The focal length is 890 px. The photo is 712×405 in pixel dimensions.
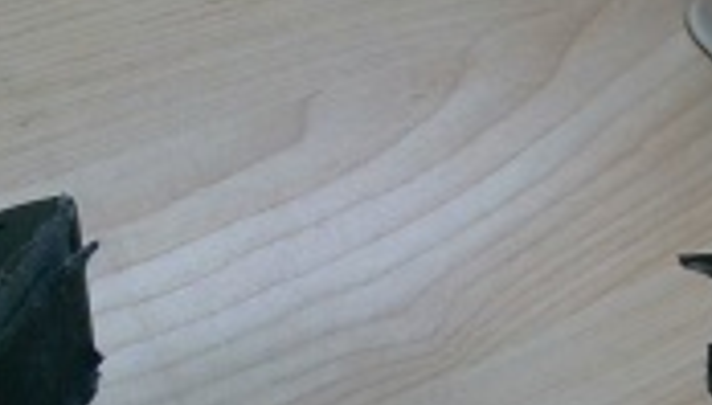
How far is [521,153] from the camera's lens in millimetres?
242

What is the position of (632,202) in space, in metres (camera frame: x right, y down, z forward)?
(0.074, 0.000, 0.239)

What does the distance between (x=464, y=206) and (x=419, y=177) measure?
14mm

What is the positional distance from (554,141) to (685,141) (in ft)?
0.132

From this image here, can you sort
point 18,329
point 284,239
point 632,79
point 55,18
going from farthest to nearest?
point 632,79 > point 55,18 > point 284,239 > point 18,329

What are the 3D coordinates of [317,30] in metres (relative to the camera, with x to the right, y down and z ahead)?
(-0.011, -0.048, 0.256)

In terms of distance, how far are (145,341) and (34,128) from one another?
65mm

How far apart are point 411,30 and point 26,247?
0.608 feet

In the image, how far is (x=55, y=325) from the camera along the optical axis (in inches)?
3.75

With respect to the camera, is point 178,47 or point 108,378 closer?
point 108,378

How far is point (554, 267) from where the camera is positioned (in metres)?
0.222

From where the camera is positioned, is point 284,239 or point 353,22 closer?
point 284,239

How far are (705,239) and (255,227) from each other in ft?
0.390

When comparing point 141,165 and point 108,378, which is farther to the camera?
point 141,165

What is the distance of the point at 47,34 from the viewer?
239 mm

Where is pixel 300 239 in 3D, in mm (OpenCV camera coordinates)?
(-13, 9, 215)

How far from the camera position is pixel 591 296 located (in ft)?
0.719

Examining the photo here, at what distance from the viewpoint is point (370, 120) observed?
0.787 ft

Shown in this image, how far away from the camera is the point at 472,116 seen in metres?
0.247

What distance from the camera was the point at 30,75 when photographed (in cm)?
23.0

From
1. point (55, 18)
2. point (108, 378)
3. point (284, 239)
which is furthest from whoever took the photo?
point (55, 18)

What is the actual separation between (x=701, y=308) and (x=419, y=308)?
0.073 metres

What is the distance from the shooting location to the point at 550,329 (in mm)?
212
